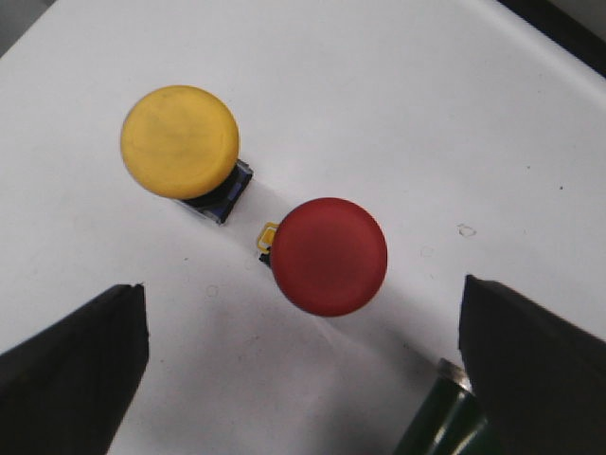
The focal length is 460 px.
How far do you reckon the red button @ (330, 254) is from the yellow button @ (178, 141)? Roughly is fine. 61 millimeters.
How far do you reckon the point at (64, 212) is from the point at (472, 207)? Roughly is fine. 197 millimeters.
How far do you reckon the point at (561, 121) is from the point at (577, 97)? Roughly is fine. 18 millimeters.
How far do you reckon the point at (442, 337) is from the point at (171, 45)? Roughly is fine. 196 millimeters.
